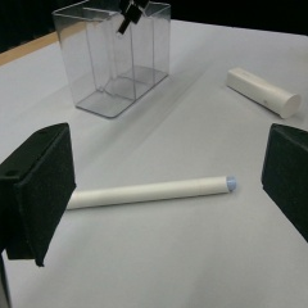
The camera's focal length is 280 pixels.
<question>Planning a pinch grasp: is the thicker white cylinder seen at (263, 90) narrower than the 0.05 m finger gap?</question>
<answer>yes</answer>
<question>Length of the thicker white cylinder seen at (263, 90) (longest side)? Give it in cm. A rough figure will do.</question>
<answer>My estimate is 9 cm.</answer>
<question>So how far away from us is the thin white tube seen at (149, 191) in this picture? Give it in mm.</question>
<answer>209 mm from the camera.</answer>
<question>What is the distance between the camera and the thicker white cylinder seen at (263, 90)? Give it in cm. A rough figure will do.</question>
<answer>29 cm, roughly.</answer>
